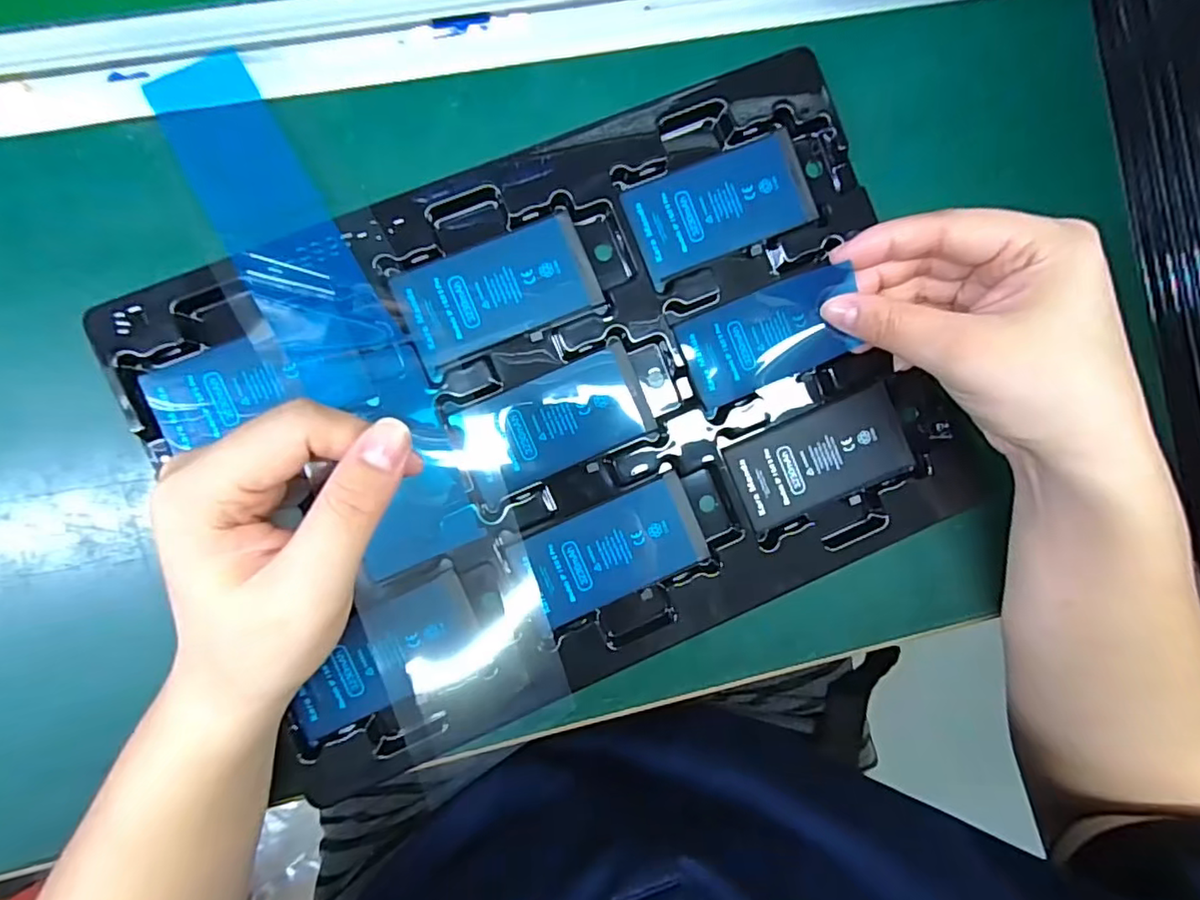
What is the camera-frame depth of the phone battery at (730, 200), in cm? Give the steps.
Edges: (636, 243), (805, 177)
Actual span across the view ≈ 8.3 cm
Apparent span = sqrt((805 - 636)^2 + (243 - 177)^2) = 181 px
Focal length ≈ 590 px
Distance from the camera = focal length * actual span / apparent span = 590 * 8.3 / 181 = 27.1 cm
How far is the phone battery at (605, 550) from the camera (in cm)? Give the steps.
Edges: (537, 586), (695, 514)
Actual span across the view ≈ 7.8 cm
Apparent span = sqrt((695 - 537)^2 + (586 - 514)^2) = 174 px
Distance from the camera = focal length * actual span / apparent span = 590 * 7.8 / 174 = 26.4 cm
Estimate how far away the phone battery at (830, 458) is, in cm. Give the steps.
Edges: (737, 492), (901, 423)
Actual span across the view ≈ 8.4 cm
Apparent span = sqrt((901 - 737)^2 + (492 - 423)^2) = 178 px
Distance from the camera = focal length * actual span / apparent span = 590 * 8.4 / 178 = 27.8 cm
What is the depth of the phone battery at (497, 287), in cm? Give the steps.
Edges: (410, 330), (587, 254)
Actual span across the view ≈ 8.5 cm
Apparent span = sqrt((587 - 410)^2 + (330 - 254)^2) = 193 px
Distance from the camera = focal length * actual span / apparent span = 590 * 8.5 / 193 = 26.0 cm
